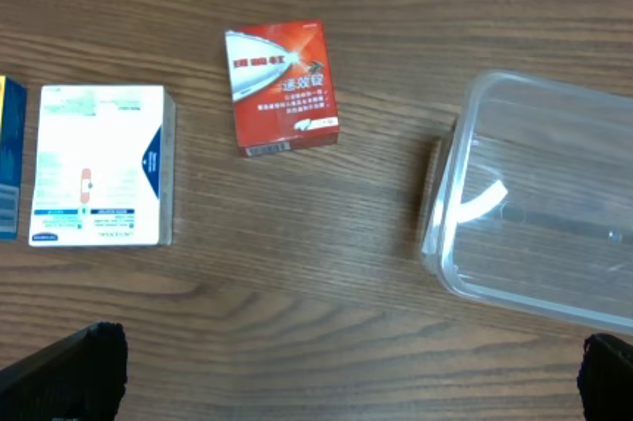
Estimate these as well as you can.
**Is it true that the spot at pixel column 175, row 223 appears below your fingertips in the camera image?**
no

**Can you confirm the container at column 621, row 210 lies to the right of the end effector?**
yes

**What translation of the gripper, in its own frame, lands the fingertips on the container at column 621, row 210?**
right by 0.213 meters; down by 0.112 meters; forward by 0.255 meters

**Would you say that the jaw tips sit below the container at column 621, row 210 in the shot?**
yes

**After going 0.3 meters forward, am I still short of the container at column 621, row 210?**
no

